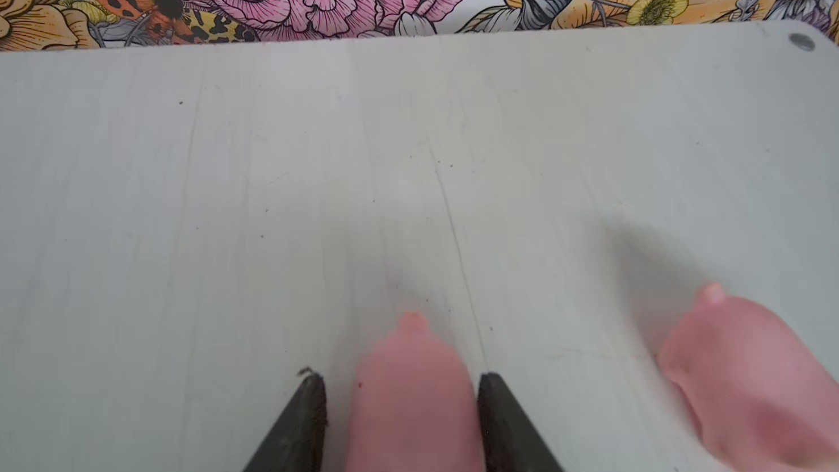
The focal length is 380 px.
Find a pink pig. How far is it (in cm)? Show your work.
Pixel: (800, 433)
Edges: (736, 470), (809, 351)
Span in pixels = sqrt((809 - 736)**2 + (470 - 351)**2) = 140 px
True span ~ 3.2 cm
Depth = focal length * true span / span in pixels = 380 * 3.2 / 140 = 8.7 cm
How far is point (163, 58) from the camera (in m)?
0.163
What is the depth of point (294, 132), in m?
0.147
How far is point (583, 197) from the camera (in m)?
0.141
